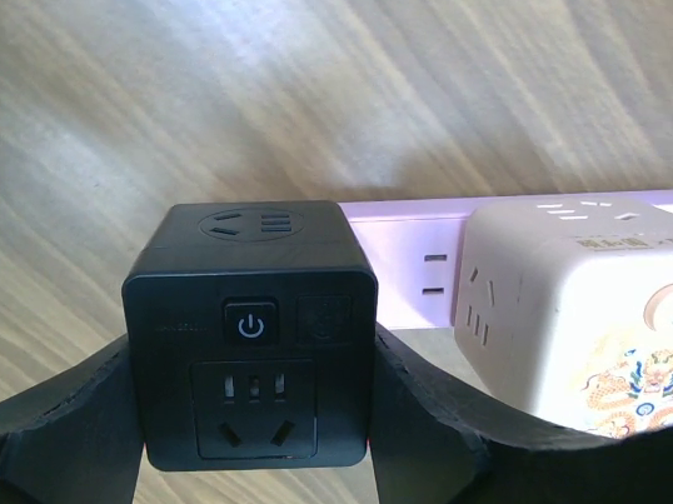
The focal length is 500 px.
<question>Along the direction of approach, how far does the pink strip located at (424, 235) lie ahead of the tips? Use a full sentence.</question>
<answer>Ignoring sideways offset, the pink strip located at (424, 235) is ahead of the fingertips along the approach axis by 4.4 cm.</answer>
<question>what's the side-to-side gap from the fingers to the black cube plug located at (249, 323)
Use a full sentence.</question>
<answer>The off-center distance of the black cube plug located at (249, 323) from the gripper centerline is 0.1 cm to the left.</answer>
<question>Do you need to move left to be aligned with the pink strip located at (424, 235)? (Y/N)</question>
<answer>N.</answer>
